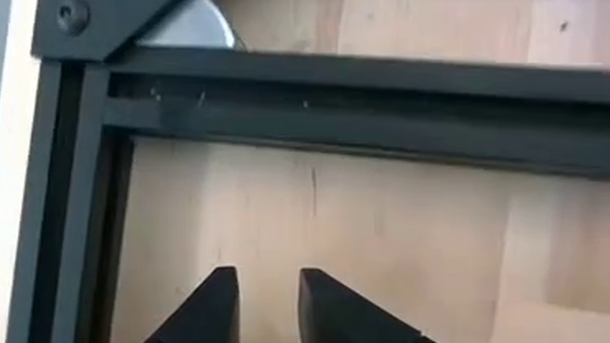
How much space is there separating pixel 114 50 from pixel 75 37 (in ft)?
0.036

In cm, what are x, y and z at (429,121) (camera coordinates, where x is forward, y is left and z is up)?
(11.9, -2.6, 1.0)

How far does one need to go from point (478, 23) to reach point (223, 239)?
8.2cm

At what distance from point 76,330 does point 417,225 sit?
88mm

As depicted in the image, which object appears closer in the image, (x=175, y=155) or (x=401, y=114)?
(x=401, y=114)

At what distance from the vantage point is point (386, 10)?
0.458 ft

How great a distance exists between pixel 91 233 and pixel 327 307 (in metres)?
0.069

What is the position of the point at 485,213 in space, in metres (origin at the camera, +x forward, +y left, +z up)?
(0.134, -0.042, -0.010)

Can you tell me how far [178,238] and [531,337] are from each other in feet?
0.293

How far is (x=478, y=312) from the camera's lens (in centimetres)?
13.1

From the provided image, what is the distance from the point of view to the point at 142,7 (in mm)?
121

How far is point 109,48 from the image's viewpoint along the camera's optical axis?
0.122 m

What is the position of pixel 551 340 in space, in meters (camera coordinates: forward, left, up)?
(0.129, -0.056, -0.039)

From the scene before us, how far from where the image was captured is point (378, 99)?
12.0 centimetres

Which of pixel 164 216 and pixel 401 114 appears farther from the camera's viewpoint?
pixel 164 216

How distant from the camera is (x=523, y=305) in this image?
0.131m

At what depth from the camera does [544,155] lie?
0.384 feet

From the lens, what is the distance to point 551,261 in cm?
13.1

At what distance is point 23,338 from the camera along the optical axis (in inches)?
4.83

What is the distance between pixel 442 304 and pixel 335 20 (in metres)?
0.075
